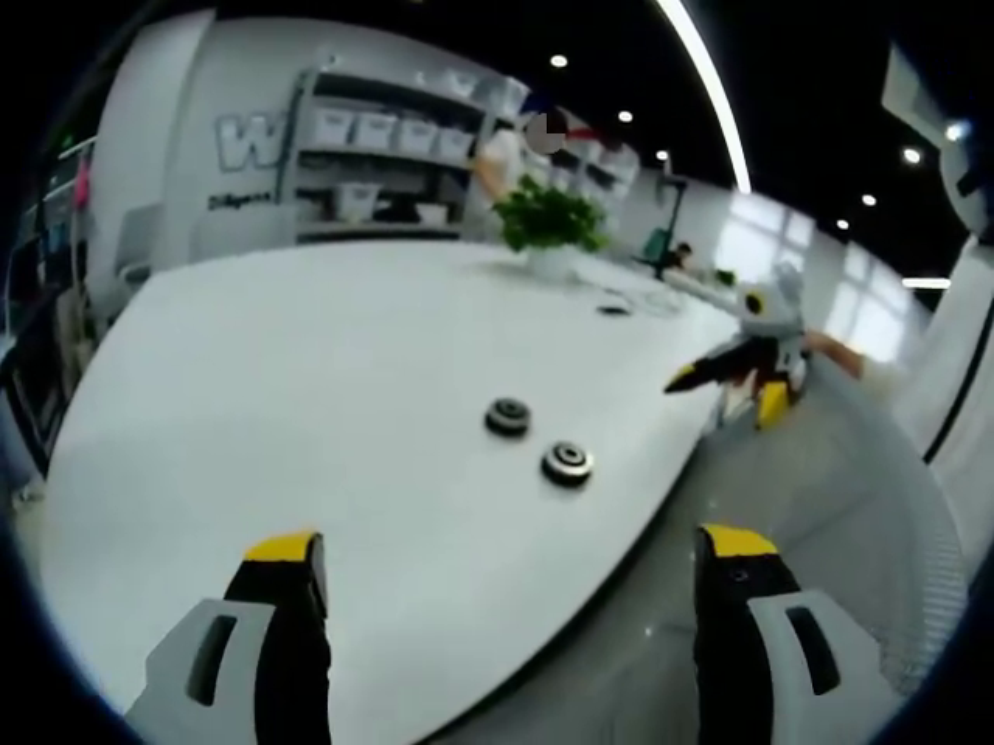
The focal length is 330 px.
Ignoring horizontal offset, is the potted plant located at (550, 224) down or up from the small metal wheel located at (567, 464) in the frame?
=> Up
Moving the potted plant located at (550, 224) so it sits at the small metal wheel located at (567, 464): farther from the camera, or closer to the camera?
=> Closer
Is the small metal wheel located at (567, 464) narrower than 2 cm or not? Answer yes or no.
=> No
